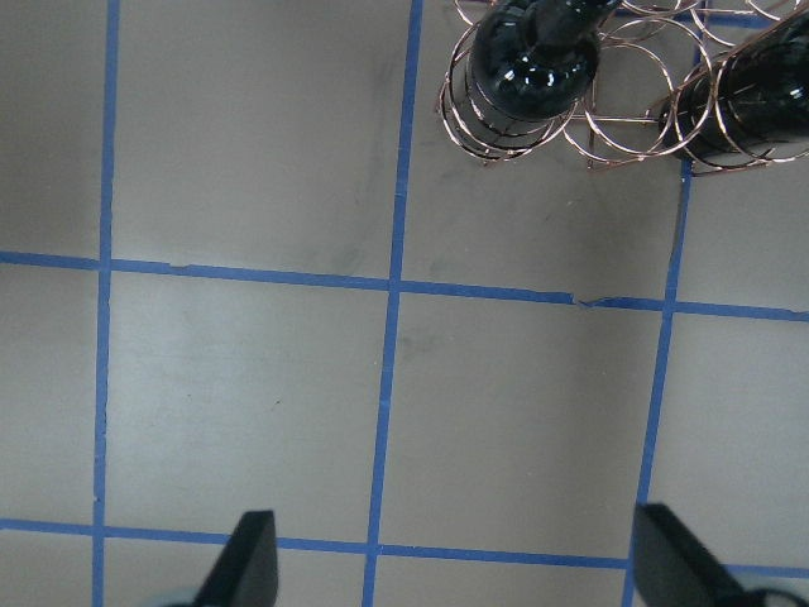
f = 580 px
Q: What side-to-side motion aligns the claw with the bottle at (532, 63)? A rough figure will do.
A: 5 cm to the right
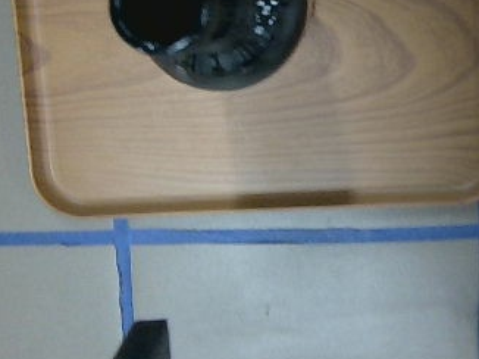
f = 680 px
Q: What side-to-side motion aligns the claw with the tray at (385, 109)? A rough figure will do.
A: 3 cm to the right
